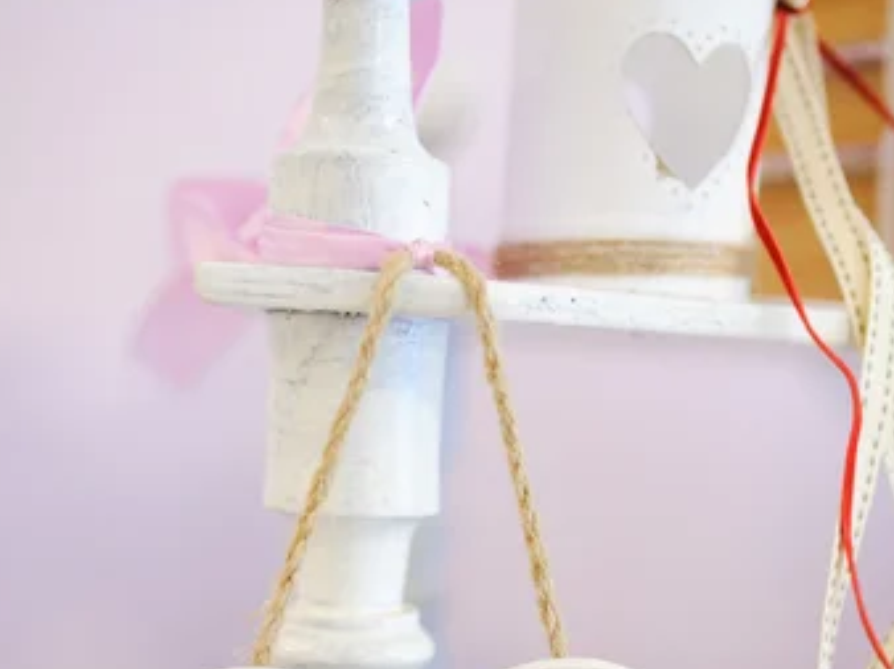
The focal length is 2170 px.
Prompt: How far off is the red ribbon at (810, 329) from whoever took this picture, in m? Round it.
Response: 0.51 m

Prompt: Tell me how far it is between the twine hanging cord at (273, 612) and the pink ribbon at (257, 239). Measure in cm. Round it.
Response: 12 cm

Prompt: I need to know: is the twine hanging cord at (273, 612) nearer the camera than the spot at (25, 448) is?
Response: yes

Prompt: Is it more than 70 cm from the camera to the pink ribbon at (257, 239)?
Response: no

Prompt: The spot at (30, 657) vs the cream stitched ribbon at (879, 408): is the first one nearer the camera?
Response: no

